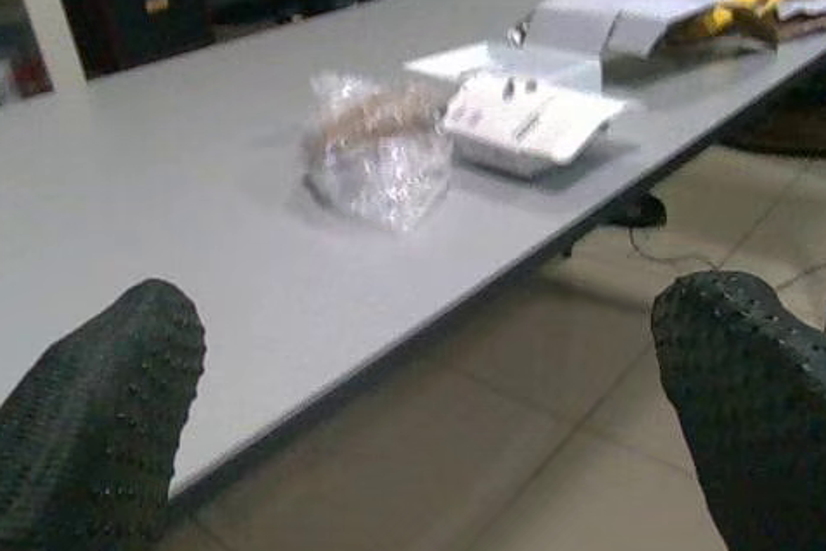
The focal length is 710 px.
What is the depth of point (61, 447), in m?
0.063
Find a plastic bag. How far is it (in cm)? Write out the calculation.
Pixel: (376, 146)
Edges: (304, 144), (451, 163)
Span in the image = √((451 − 304)² + (163 − 144)²) = 148 px
Real span ≈ 10.0 cm
Depth = focal length × real span / span in the image = 710 × 10.0 / 148 = 48.0 cm
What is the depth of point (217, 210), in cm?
47.9
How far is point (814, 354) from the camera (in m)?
0.074
